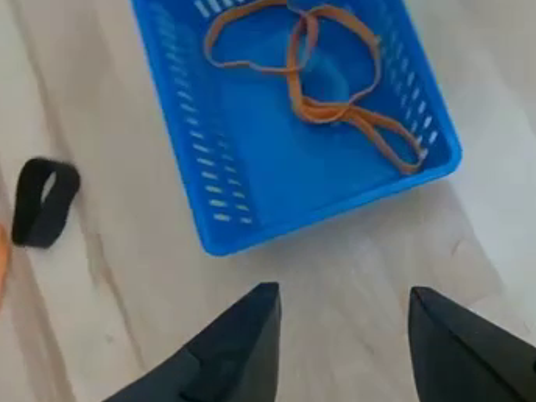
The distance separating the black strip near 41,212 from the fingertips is 23.5 centimeters.
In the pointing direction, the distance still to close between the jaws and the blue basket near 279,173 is 16.5 centimeters.
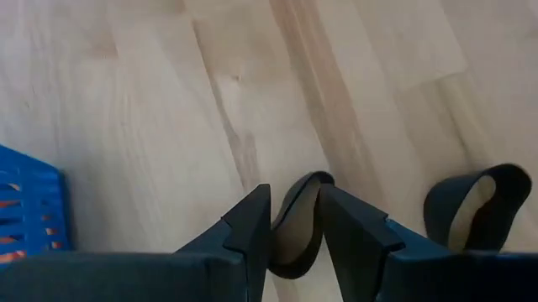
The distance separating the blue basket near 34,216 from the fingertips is 11.8 centimeters.
